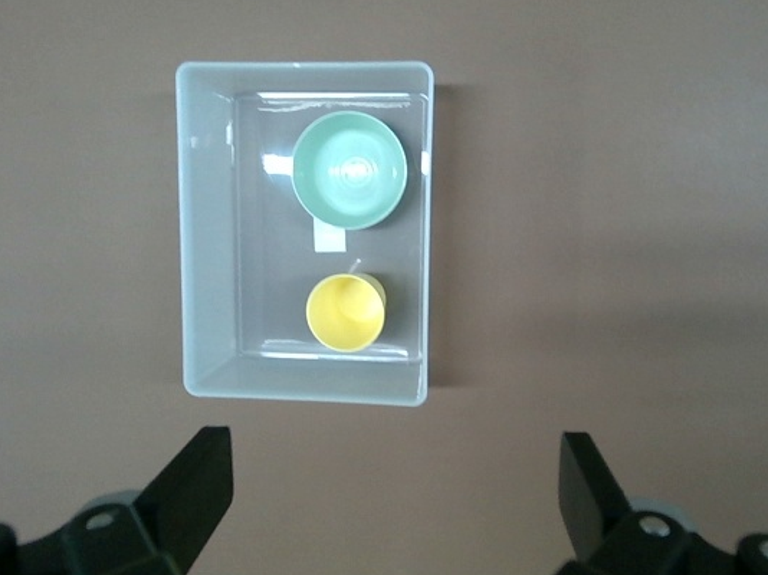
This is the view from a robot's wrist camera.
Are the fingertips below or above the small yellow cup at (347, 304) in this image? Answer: below
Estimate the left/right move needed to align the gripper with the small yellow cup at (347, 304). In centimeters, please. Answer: left 8.1cm
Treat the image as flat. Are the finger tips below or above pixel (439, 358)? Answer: below
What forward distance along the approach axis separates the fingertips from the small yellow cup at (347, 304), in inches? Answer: around 16.6in
